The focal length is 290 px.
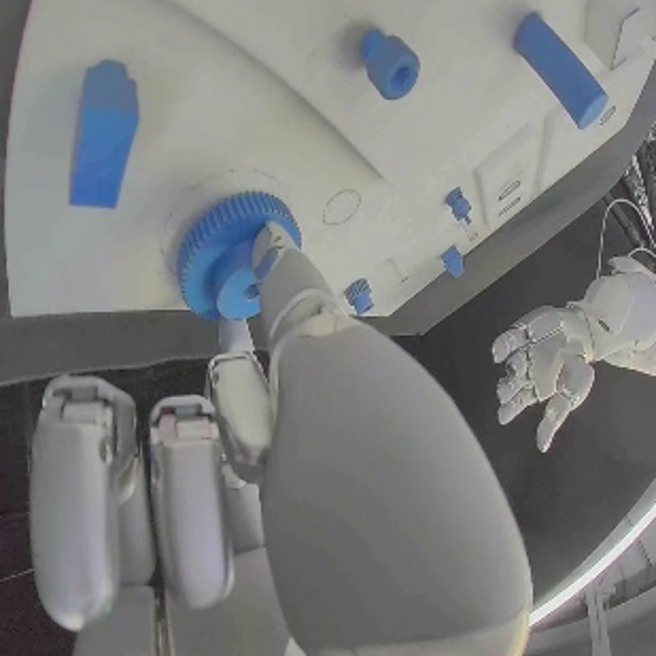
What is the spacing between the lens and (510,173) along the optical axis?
0.629 ft

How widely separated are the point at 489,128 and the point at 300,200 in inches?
4.91

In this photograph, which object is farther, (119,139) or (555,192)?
(555,192)

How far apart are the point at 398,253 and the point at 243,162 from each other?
0.554ft

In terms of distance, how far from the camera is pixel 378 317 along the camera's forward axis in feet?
1.291

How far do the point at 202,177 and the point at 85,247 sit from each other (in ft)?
0.178

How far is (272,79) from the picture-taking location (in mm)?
83

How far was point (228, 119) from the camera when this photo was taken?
0.287 feet

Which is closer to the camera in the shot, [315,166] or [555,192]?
[315,166]

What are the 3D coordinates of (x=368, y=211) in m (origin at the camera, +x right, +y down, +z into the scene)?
(0.025, -0.058, 0.173)

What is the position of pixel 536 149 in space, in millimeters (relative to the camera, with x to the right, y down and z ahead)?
(168, -120, 185)

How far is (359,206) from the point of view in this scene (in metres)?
0.165

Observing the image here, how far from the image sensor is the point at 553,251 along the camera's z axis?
0.635m

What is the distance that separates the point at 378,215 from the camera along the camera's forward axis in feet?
0.599

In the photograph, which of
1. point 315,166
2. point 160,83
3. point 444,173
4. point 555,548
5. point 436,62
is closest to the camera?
point 160,83

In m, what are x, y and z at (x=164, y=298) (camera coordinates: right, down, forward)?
(-0.089, -0.015, 0.142)

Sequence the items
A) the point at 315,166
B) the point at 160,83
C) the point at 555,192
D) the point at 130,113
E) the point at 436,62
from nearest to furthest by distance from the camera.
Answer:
the point at 130,113
the point at 160,83
the point at 436,62
the point at 315,166
the point at 555,192

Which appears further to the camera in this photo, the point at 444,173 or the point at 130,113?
the point at 444,173

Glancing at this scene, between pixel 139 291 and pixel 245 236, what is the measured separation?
0.212 ft

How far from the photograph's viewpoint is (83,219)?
82 mm

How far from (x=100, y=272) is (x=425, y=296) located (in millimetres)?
412

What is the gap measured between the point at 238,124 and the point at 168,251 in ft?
0.192

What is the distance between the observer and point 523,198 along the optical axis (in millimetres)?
250
